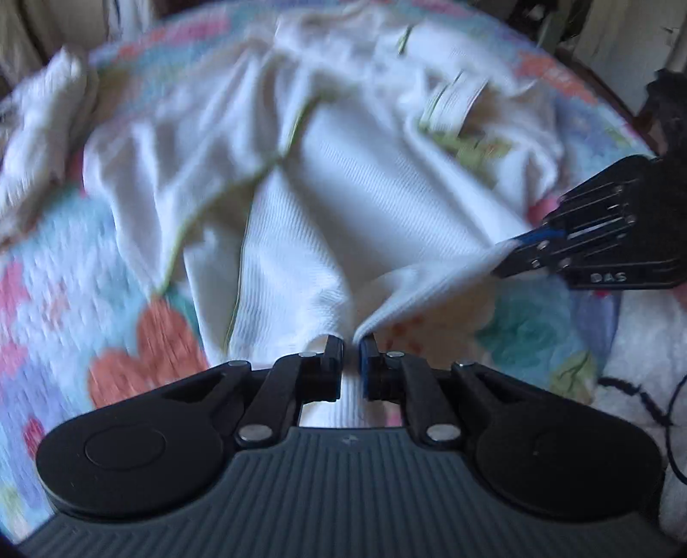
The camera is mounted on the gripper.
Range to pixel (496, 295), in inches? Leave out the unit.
9.5
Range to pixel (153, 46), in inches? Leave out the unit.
19.2
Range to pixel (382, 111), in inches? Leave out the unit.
13.3
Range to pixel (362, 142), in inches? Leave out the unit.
11.7
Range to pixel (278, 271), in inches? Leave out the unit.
8.1
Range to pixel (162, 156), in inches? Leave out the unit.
11.3
